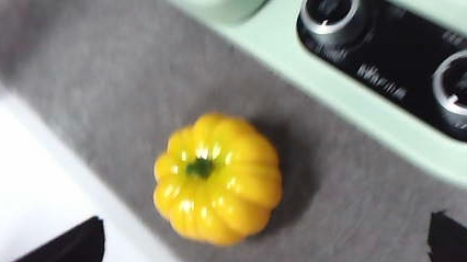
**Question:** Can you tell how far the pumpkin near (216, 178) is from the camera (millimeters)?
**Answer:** about 293 mm

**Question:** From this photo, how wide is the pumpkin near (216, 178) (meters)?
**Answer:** about 0.079 m

